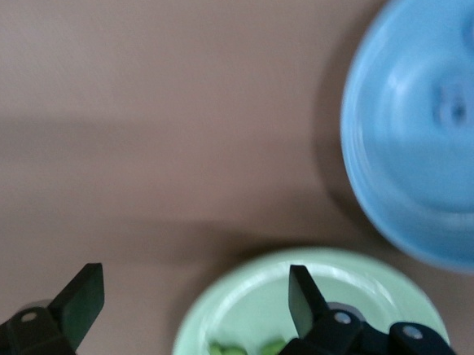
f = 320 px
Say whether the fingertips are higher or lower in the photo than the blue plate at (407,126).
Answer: lower
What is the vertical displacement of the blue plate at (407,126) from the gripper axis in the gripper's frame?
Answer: up 8.2 centimeters
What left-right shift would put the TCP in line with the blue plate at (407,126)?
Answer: right 13.8 centimeters
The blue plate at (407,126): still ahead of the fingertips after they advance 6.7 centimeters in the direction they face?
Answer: no
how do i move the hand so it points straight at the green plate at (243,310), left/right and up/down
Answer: right 3.1 centimeters / down 5.6 centimeters
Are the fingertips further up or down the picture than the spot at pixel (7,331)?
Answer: up
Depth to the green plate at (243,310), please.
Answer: about 23.9 centimeters
